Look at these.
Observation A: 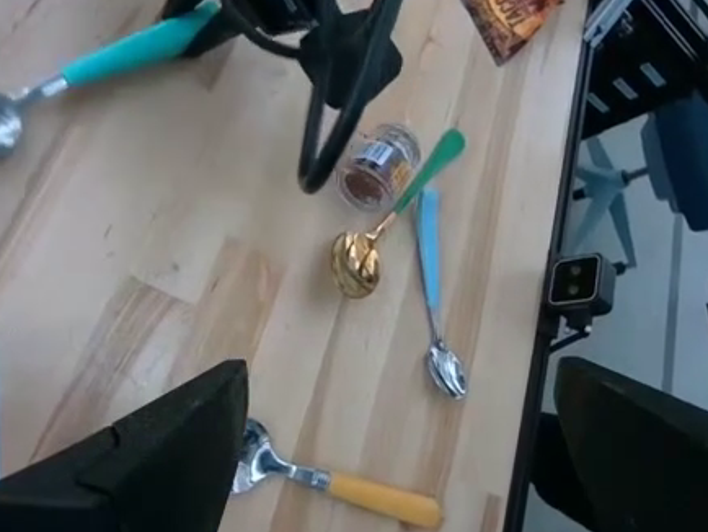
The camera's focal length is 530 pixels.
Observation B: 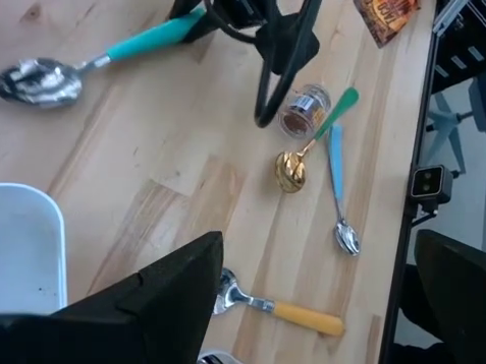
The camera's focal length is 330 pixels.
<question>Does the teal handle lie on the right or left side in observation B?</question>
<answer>left</answer>
